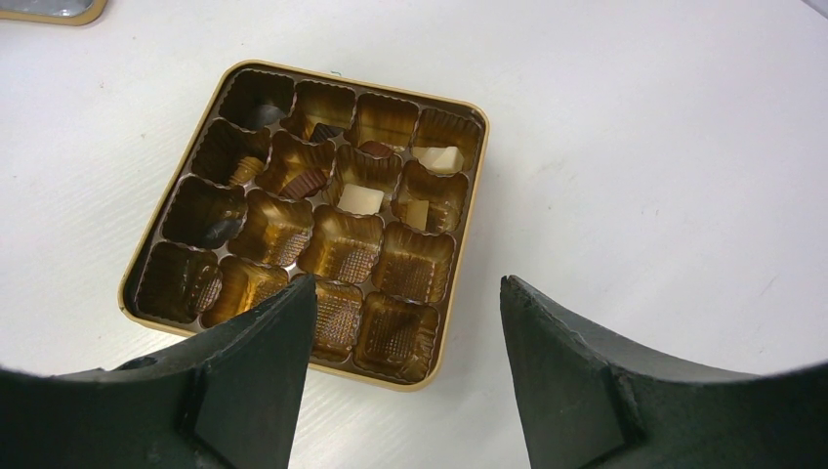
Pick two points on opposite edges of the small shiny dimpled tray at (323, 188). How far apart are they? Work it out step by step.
True size ≈ 17.8 cm
Edge pixels: (168, 187), (461, 253)
Apparent size = √((461 - 168)² + (253 - 187)²) = 300 px
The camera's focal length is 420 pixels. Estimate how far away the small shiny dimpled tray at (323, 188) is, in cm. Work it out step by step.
Distance = focal length · true size / apparent size = 420 · 17.8 / 300 = 24.9 cm
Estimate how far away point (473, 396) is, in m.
0.265
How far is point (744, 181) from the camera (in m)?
0.321
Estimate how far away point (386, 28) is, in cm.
36.7
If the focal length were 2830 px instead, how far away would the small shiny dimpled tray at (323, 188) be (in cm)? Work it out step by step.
Distance = focal length · true size / apparent size = 2830 · 17.8 / 300 = 167.9 cm
